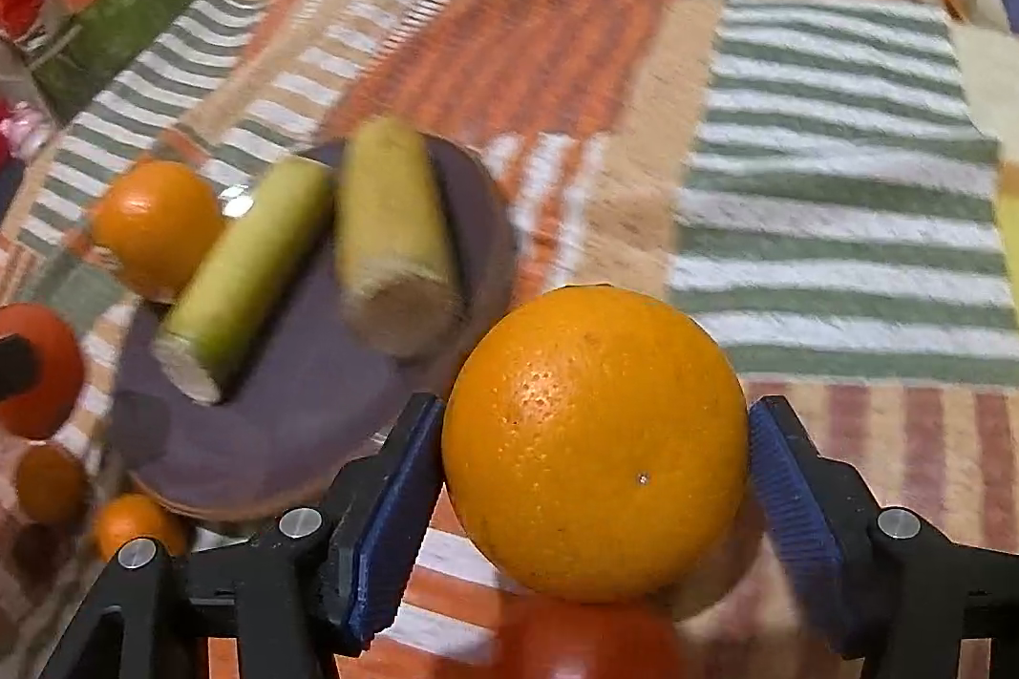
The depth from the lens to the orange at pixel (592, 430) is 9.7 centimeters.
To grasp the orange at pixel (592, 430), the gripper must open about 5.7 centimeters.
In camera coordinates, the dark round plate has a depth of 18.7 centimeters.
